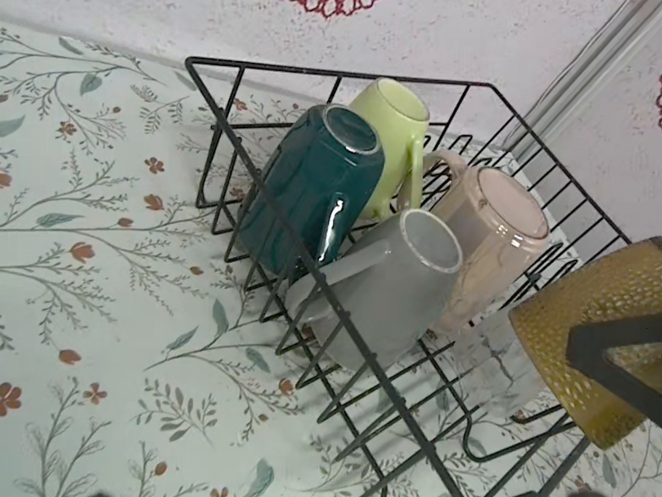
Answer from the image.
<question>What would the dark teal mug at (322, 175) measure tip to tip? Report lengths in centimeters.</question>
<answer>Somewhere around 12.7 centimeters.</answer>
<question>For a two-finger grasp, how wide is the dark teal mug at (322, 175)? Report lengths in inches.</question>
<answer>Approximately 2.9 inches.</answer>
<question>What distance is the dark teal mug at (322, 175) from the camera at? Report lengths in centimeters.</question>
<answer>I'd say 38.7 centimeters.</answer>
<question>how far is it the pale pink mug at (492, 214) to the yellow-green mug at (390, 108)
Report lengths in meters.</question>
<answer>Best guess: 0.123 meters.</answer>
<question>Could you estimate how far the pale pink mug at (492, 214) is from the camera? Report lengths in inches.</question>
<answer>It's roughly 16.9 inches from the lens.</answer>
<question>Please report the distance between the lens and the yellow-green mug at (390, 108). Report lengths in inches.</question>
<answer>Roughly 19.0 inches from the viewpoint.</answer>
